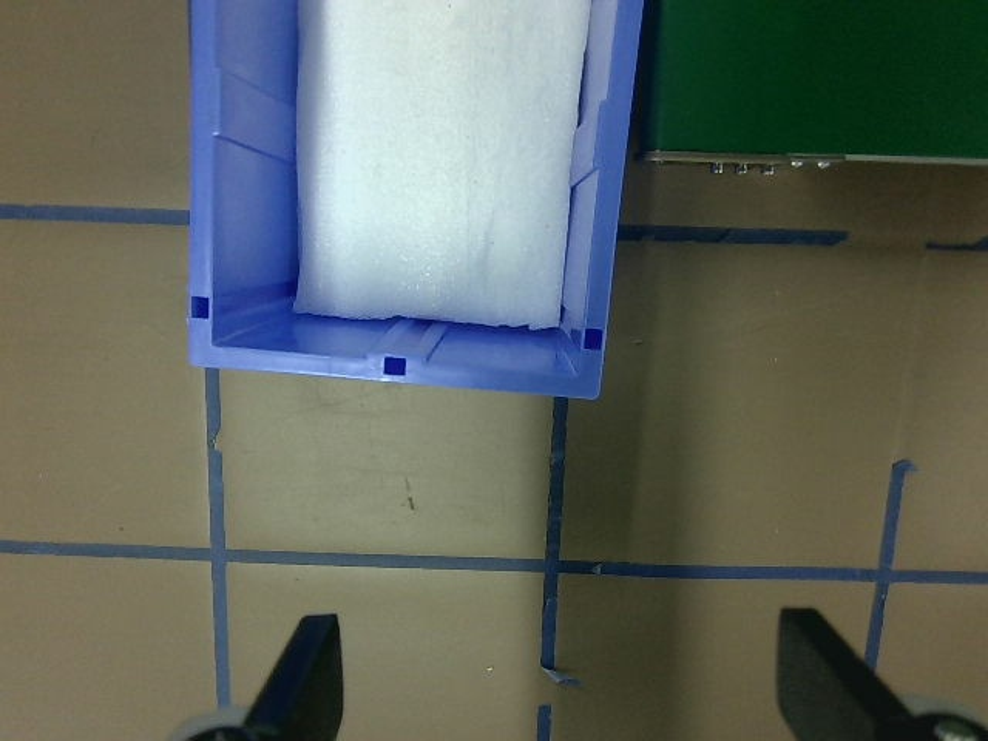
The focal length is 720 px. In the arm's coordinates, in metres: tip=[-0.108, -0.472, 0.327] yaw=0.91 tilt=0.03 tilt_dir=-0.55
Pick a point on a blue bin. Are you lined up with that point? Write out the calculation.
Blue bin: at (244, 328)
Where the gripper would land: (518, 386)
Error right in the picture ~ -0.148 m
Error up in the picture ~ 0.052 m
Picture right, in the arm's axes = (cos(yaw), sin(yaw)) = (cos(0.91), sin(0.91)) = (0.614, 0.790)
Picture up, in the arm's axes = (-sin(yaw), cos(yaw)) = (-0.790, 0.614)
Move = error right * picture right + error up * picture up = -0.148 * (0.614, 0.790) + 0.052 * (-0.790, 0.614) = (-0.132, -0.085) m
Target = tip + move = (-0.108, -0.472) + (-0.132, -0.085) = (-0.240, -0.557) m
Length of the move = sqrt((-0.132)**2 + (-0.085)**2) = 0.157 m
Lined up (within 0.02 m)? 0.157 >= 0.02, so no
